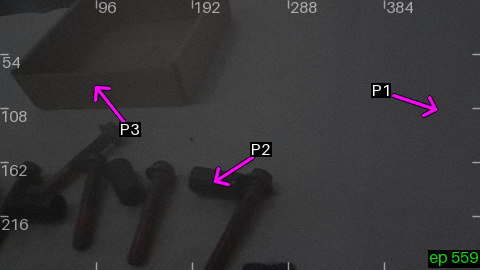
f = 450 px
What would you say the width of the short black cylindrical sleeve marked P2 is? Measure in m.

0.017 meters

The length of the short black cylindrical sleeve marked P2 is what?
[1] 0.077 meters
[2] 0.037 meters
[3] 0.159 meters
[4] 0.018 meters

2

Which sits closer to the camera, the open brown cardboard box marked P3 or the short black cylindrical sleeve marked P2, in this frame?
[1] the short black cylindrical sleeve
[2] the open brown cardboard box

1

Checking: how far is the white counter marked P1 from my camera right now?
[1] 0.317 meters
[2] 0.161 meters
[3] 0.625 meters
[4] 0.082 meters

1

